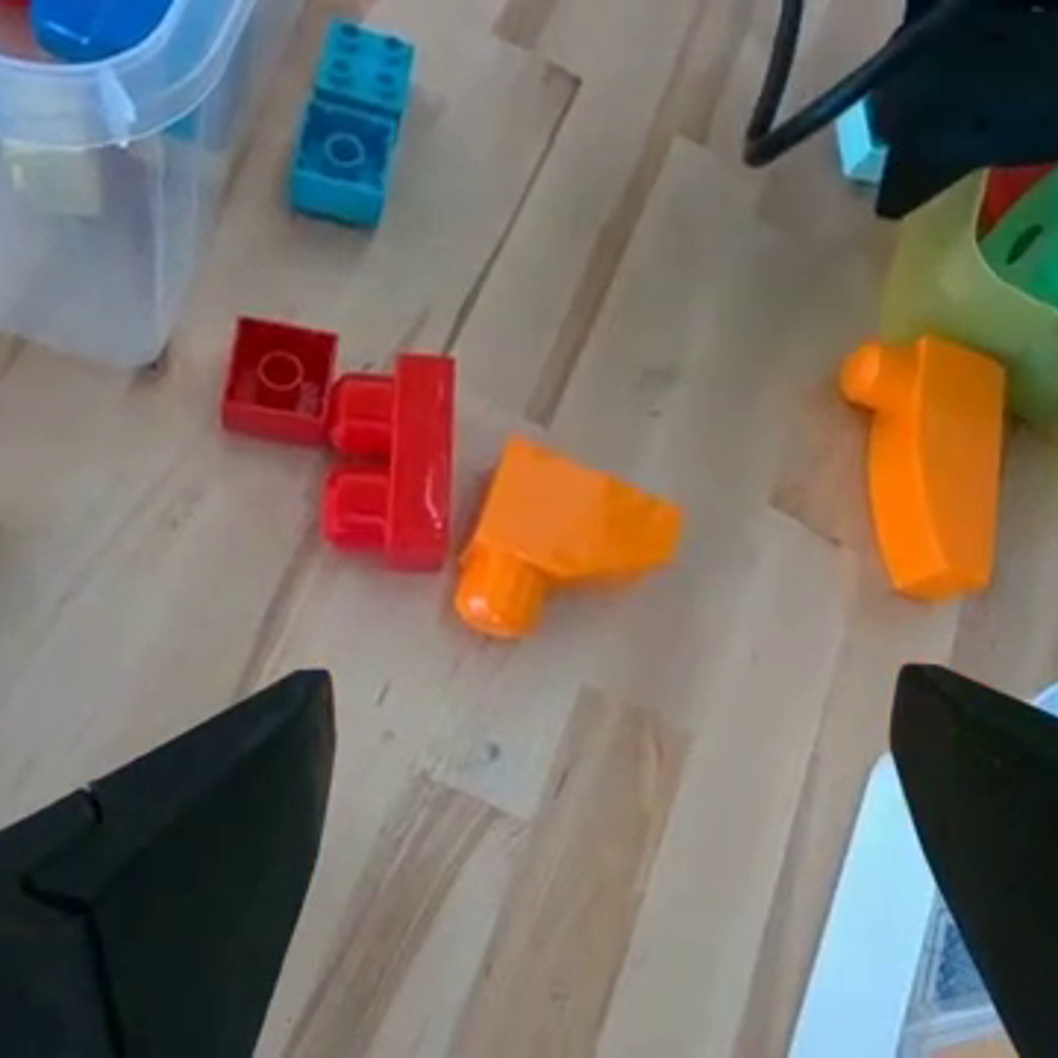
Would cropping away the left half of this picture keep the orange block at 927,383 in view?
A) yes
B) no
A)
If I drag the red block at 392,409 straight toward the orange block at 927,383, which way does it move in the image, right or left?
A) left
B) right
B)
